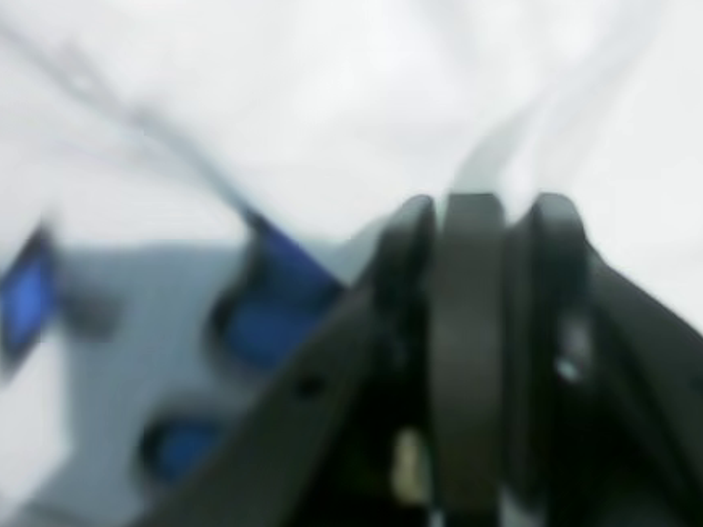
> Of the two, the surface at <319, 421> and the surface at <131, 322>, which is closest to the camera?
The surface at <319, 421>
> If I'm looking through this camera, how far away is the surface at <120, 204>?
~15.5 centimetres
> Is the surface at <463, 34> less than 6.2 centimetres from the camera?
No
